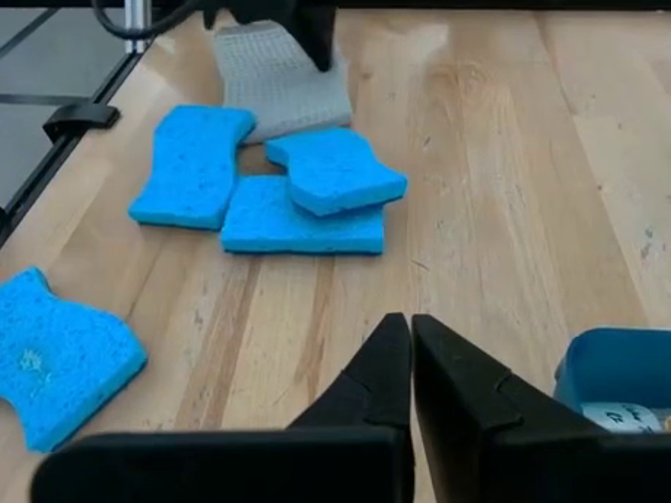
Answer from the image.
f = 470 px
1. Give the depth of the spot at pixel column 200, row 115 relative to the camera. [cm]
38.6
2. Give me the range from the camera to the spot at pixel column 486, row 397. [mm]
65
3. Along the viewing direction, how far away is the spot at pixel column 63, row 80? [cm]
214.5
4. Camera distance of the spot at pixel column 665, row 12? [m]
0.509
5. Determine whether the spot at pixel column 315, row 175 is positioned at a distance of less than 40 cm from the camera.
Yes.
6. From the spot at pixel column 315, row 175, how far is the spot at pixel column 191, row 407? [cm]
15.4
